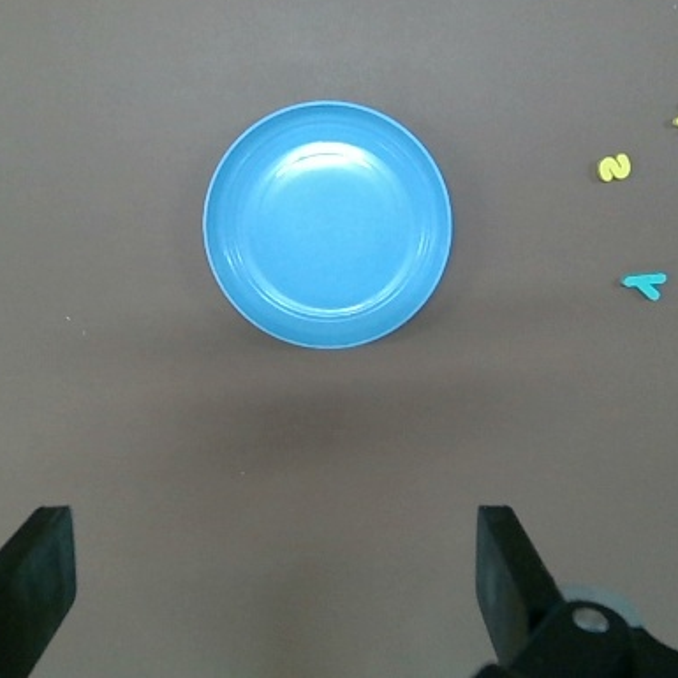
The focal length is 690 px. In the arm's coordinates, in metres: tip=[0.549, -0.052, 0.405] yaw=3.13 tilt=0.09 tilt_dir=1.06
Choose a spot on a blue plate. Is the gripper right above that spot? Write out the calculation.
Blue plate: pixel (328, 226)
Going straight down, the gripper lands at: (329, 257)
Offset right in the image: about 0.000 m
Offset up in the image: about 0.026 m
Image right, in the arm's axes = (cos(yaw), sin(yaw)) = (cos(3.13), sin(3.13)) = (-1.000, 0.012)
Image up, in the arm's axes = (-sin(yaw), cos(yaw)) = (-0.012, -1.000)
Move = offset right * image right + offset up * image up = 0.000 * (-1.000, 0.012) + 0.026 * (-0.012, -1.000) = (0.000, -0.026) m
Goal = tip + move = (0.549, -0.052) + (0.000, -0.026) = (0.549, -0.078) m
Length of the move = sqrt(0.000^2 + (-0.026)^2) = 0.026 m
Lined up (within 0.02 m)? 0.026 >= 0.02, so no
